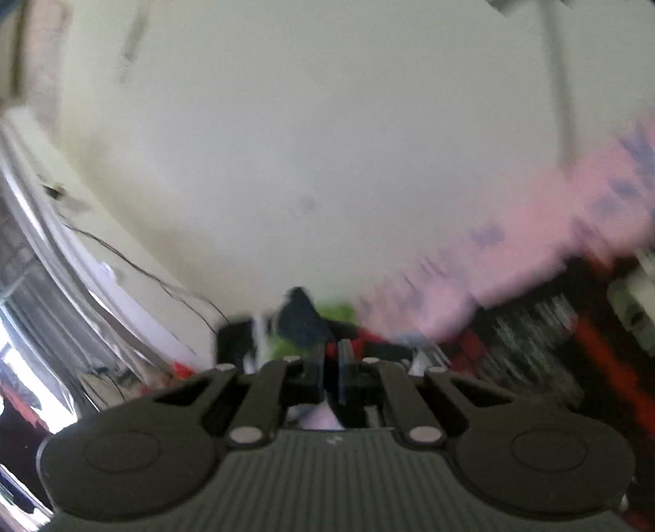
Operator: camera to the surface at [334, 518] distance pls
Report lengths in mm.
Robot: It's roughly 33 mm from the lens.
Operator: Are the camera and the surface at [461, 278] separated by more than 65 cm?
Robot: no
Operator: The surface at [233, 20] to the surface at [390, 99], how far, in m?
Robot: It comes to 0.269 m.
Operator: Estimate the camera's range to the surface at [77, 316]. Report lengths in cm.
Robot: 92.3 cm, roughly.
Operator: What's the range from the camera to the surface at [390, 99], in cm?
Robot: It's about 34.6 cm away.
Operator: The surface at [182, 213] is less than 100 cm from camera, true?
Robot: yes
